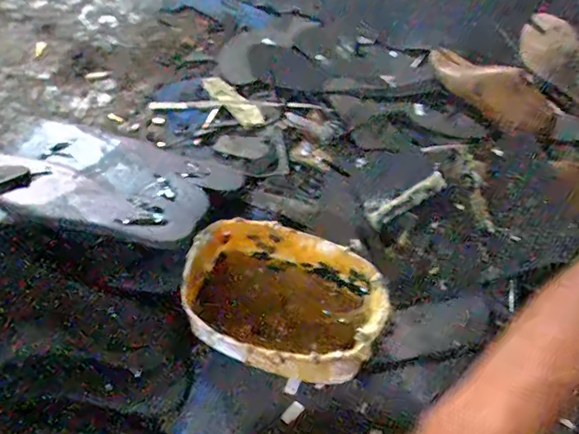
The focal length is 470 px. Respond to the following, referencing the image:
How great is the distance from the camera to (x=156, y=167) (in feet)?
1.946

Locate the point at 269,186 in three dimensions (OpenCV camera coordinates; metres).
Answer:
(-0.028, -0.041, 0.645)

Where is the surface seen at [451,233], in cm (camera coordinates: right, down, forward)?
(20.5, 2.1, 59.2)

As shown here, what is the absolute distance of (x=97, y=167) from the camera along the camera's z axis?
57.0 centimetres

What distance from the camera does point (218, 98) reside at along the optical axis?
72.6 cm

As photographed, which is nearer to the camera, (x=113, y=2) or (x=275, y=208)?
(x=275, y=208)

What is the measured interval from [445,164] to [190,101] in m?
0.391

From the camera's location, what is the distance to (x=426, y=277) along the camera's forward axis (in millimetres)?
581

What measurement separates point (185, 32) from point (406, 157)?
1.438 feet

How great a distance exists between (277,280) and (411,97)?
396 mm

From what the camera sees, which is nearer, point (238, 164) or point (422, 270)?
point (422, 270)

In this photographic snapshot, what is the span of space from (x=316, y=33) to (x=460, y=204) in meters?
0.417

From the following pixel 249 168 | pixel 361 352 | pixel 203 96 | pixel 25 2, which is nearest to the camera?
pixel 361 352

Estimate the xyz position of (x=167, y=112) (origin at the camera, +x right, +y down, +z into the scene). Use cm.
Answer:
(-18.7, -15.9, 71.5)

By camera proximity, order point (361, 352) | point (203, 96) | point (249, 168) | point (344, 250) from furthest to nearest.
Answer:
point (203, 96) → point (249, 168) → point (344, 250) → point (361, 352)

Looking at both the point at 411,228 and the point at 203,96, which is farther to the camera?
the point at 203,96

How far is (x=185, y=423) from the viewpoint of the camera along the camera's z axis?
486 millimetres

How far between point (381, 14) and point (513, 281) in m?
0.450

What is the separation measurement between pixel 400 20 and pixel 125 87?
0.443 m

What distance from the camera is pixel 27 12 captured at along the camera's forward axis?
80.3 cm

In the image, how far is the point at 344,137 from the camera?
691 mm

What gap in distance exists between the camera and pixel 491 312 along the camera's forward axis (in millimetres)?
563

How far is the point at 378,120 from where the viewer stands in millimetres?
689
